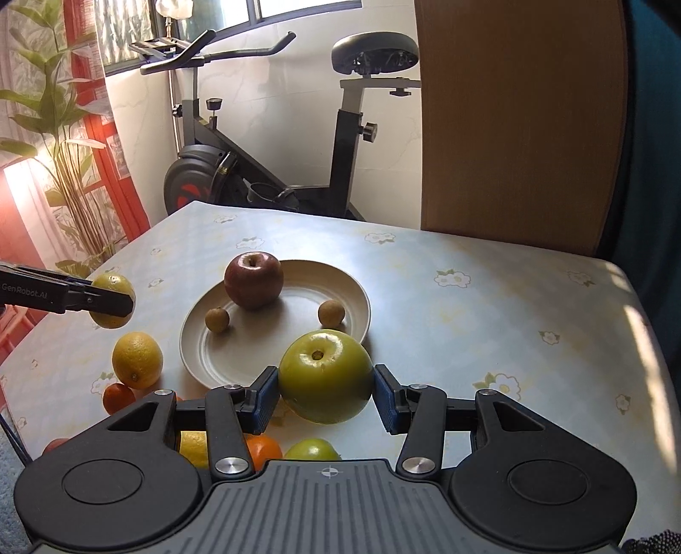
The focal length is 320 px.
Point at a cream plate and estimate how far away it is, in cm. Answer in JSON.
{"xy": [341, 294], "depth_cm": 35.1}
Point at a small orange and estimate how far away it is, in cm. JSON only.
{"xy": [118, 399], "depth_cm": 24.4}
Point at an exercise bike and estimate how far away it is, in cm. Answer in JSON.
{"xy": [250, 168], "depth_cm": 95.6}
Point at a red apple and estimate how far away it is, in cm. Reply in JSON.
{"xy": [254, 279], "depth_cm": 32.7}
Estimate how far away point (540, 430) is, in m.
0.061
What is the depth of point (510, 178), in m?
0.391
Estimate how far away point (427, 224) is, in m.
0.503
